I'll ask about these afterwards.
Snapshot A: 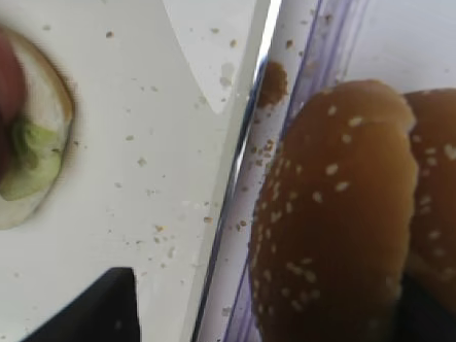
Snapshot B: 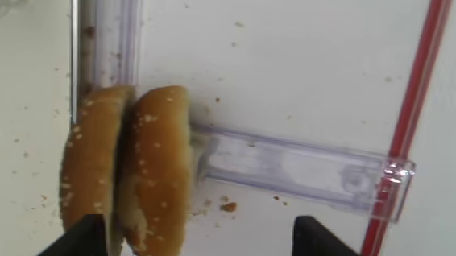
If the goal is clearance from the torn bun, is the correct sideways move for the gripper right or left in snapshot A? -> Left
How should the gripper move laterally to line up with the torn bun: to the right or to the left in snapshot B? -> Left
